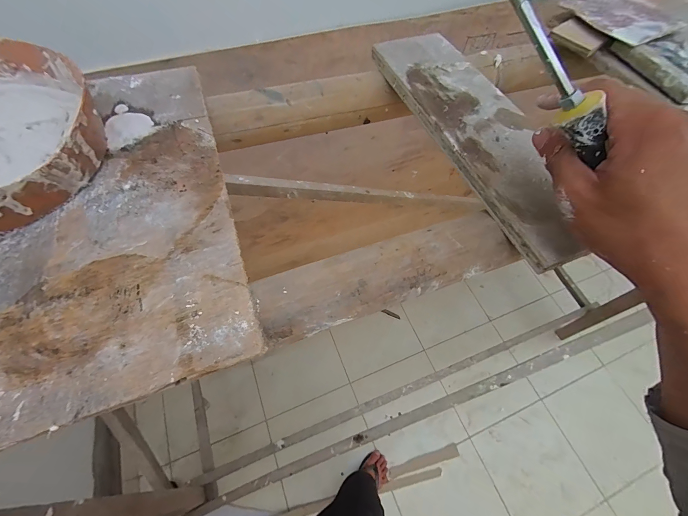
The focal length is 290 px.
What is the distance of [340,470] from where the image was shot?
119.2cm

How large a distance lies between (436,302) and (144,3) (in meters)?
1.500

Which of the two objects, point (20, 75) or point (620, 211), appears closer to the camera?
point (620, 211)

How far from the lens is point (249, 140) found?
1.165ft

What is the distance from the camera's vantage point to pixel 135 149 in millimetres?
276

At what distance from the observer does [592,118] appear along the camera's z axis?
0.181 meters

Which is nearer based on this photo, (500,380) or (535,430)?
(500,380)

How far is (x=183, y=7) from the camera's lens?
1.613 feet

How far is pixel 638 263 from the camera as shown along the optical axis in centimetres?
16.8

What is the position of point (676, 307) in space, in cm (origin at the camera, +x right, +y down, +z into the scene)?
(18.3, 2.7, 16.1)

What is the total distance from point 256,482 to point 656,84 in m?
1.213

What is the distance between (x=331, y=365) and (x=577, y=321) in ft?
3.604

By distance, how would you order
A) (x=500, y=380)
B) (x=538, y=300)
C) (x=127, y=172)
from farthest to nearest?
(x=538, y=300)
(x=500, y=380)
(x=127, y=172)

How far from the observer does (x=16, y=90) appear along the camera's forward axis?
27.2cm

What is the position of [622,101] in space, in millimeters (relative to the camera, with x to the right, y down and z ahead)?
(165, -93, 173)

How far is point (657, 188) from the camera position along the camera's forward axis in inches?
6.22

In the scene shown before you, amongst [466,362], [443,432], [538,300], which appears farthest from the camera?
[538,300]

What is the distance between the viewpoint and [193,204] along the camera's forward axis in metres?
0.252

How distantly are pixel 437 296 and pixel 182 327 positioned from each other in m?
1.510

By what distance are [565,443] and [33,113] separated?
73.42 inches

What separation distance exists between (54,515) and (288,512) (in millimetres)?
1034

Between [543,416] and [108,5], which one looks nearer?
[108,5]

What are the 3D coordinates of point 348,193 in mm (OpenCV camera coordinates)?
(14, -181, 816)
